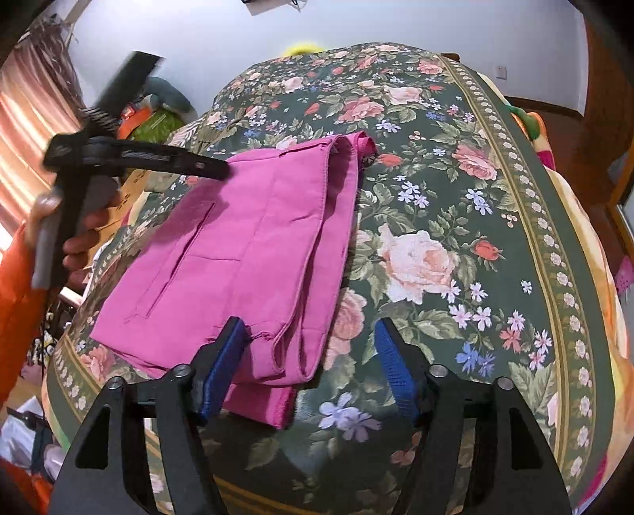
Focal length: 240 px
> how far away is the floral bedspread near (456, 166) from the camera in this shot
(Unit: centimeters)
Looks like 18.7 cm.
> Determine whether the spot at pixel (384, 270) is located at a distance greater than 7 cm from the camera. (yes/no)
Yes.
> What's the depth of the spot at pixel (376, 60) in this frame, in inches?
Estimated at 14.1 in.
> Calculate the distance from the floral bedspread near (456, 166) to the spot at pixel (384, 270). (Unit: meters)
That's roughly 0.138 m.
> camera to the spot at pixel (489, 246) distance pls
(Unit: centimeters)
The spot at pixel (489, 246) sits about 14.0 cm away.
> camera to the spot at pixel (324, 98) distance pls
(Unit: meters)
The spot at pixel (324, 98) sits about 0.304 m away.
